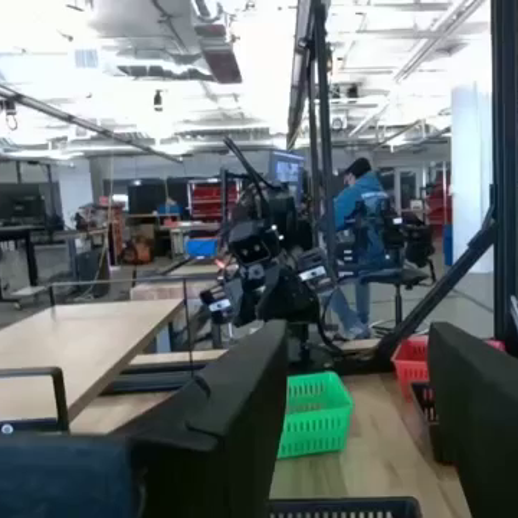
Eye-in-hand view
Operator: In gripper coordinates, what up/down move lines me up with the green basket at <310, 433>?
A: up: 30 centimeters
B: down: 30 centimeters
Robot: B
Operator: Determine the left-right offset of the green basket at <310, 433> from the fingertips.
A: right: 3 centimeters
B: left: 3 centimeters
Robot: B
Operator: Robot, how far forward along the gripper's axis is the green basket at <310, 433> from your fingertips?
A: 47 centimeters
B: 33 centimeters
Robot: B
